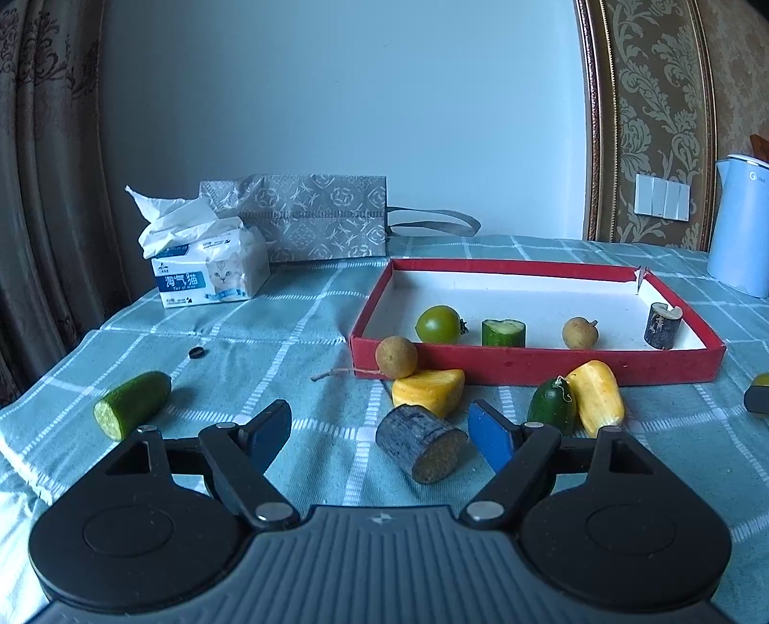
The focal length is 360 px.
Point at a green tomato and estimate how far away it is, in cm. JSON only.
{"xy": [439, 324], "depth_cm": 27.2}
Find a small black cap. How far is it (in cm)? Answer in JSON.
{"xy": [195, 353], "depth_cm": 29.6}
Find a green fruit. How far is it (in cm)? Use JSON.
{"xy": [552, 406], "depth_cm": 17.9}
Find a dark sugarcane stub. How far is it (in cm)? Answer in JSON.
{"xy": [663, 327], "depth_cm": 24.8}
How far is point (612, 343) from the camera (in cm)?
27.4
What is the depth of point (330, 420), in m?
0.22
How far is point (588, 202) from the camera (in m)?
0.62
